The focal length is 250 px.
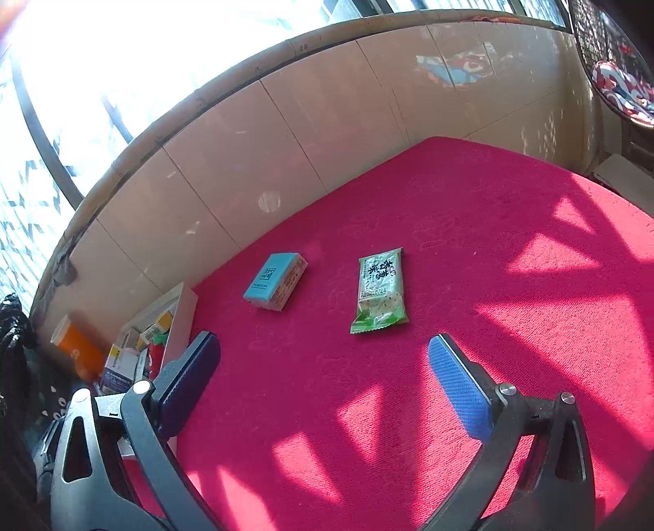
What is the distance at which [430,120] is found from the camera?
0.438m

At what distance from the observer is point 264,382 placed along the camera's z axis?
22.5 centimetres

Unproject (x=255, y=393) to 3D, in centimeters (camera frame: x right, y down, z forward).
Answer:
(-6.7, 12.4, 22.0)

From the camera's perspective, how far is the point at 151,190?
1.160ft

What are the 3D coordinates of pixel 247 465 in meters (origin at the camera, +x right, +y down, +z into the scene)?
(-0.067, 0.175, 0.163)

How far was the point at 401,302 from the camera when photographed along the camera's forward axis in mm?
206

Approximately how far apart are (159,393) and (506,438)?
107 millimetres

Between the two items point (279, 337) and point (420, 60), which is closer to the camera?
point (279, 337)

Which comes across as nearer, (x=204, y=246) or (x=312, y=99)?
(x=312, y=99)

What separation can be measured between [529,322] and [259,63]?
530mm

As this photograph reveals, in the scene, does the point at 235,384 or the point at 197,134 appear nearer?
the point at 235,384

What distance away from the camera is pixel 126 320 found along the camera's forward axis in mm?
446

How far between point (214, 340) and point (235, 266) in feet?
1.145

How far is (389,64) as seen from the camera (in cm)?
35.9

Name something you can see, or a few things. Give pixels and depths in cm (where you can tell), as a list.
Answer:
- teal box (275, 280): 28.4 cm
- green snack packet (379, 289): 22.5 cm
- orange cup (76, 347)
- white tray (182, 323): 34.1 cm

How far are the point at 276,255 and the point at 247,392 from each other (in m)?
0.174

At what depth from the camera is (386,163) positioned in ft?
1.410

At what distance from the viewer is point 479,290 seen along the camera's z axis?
18.1 cm
